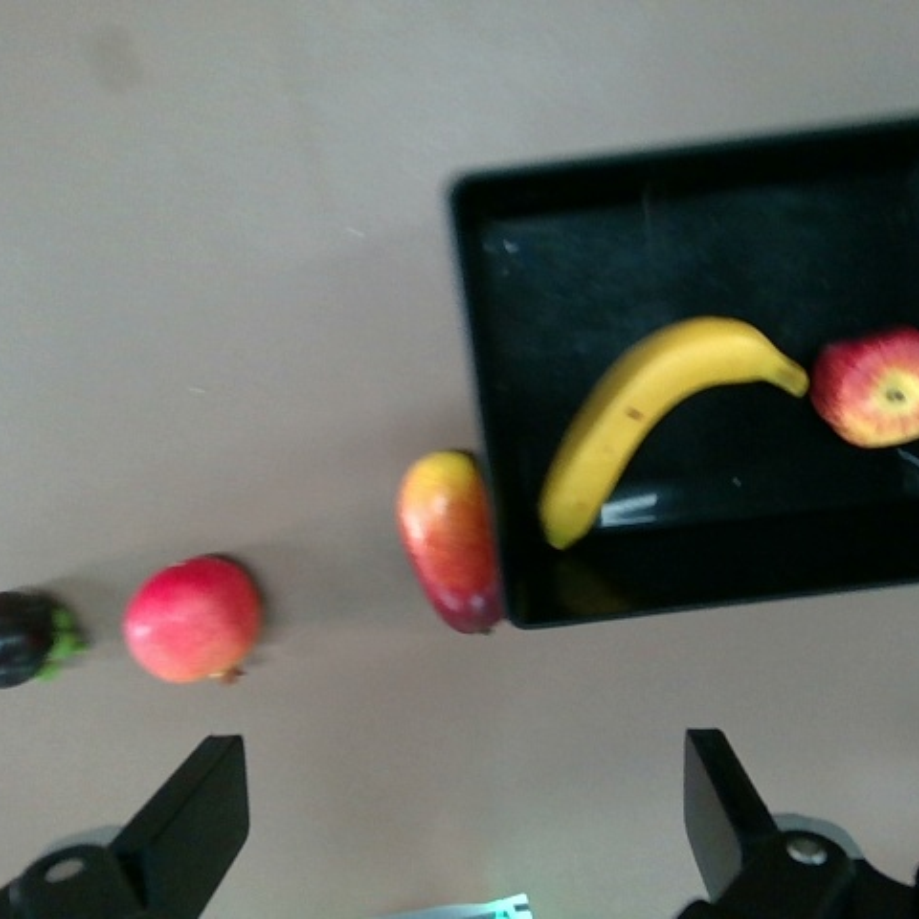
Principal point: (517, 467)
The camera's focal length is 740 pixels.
[request] With x right, y down, z forward as the camera axes, give the position of the banana relative to the gripper's fingertips in centimeters.
[reply] (12.0, -12.9, 27.0)
[request] Taking the point where the gripper's fingers meet when closed as the origin, give the x, y, z location of the red apple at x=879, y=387 in centimeters along the camera axes, x right, y down, z forward.
[reply] (21.3, -10.7, 24.9)
